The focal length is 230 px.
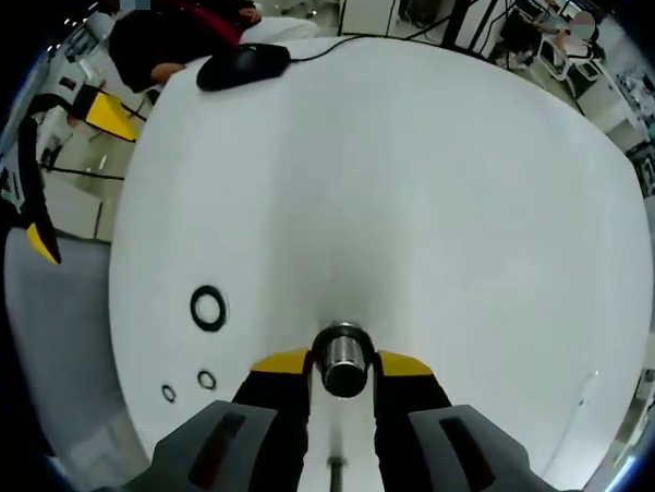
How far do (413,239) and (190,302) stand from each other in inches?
6.89

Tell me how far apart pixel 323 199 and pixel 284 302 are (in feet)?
0.25

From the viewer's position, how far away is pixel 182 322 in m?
0.15

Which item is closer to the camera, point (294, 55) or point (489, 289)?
point (489, 289)

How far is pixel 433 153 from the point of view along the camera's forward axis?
16.4 cm

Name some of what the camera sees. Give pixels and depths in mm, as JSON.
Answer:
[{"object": "large bolt", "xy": [344, 356], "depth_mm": 90}, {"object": "large washer", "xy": [207, 309], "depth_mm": 154}]

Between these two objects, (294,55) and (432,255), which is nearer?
(432,255)

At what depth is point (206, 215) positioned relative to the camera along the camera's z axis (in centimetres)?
16.7

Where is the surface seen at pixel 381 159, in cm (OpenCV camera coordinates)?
(4.1, -6.6, 16.5)

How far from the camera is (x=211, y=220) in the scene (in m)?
0.17

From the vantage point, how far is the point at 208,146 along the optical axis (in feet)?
0.59

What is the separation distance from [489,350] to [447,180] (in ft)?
0.46

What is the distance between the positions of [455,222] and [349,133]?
4.23 inches

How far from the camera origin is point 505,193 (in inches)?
6.06

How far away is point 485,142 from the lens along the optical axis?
0.16m

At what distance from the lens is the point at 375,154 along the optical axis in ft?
0.54

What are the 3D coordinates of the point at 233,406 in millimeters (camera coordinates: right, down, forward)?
(-30, 50, 55)

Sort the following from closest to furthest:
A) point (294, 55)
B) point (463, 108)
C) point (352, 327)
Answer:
point (352, 327) < point (463, 108) < point (294, 55)
